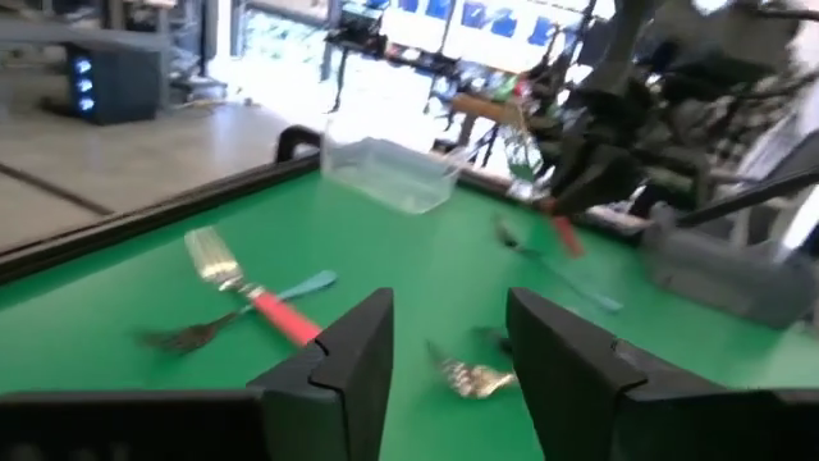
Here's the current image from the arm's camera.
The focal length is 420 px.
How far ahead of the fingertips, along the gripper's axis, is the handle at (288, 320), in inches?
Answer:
Roughly 6.6 inches ahead of the tips.
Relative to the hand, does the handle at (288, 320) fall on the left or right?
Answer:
I'm going with left.
